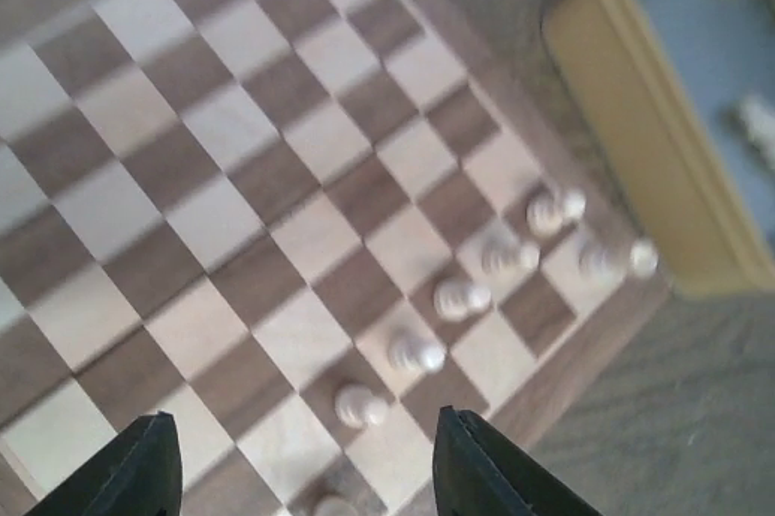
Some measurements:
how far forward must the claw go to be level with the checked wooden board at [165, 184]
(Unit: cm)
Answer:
Around 15.2 centimeters.
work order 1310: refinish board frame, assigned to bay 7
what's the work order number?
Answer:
1310
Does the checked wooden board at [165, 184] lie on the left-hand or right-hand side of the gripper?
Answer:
Left.
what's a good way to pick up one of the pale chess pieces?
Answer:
grip it gently around its body and lift straight up so you don't knock over its neighbours.
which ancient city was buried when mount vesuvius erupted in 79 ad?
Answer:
pompeii
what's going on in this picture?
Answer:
a gripper is hovering over a wooden chessboard with a row of pale pieces near one side and a yellowish box or tray at the upper right.
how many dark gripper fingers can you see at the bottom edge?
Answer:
there are two dark gripper fingers.
